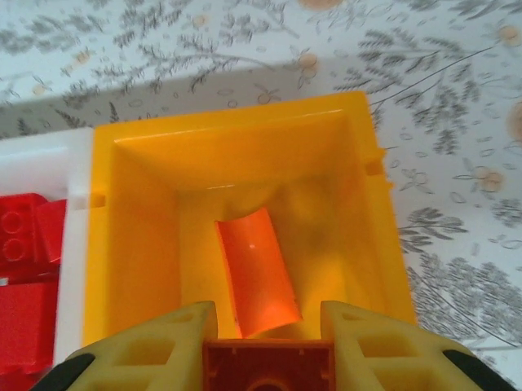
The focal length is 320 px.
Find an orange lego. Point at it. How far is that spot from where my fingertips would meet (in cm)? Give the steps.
Where the fingertips would meet: pixel (267, 316), depth ≈ 9.3 cm
Orange lego: pixel (269, 366), depth ≈ 7.3 cm
Ahead = object depth - fingertip depth = 7.3 - 9.3 = -2.0 cm
Right of the fingertips ≈ 0.0 cm
Down from the fingertips ≈ 0.4 cm
Total distance = sqrt(ahead^2 + right^2 + down^2) = sqrt((-2.0)^2 + 0.0^2 + 0.4^2) = 2.0 cm
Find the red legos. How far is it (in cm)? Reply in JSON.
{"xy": [24, 269], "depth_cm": 18.1}
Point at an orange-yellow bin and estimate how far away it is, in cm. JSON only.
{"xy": [147, 212], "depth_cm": 15.9}
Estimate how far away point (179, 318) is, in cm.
8.1
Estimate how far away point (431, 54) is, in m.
0.221
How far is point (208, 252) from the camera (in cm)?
19.7
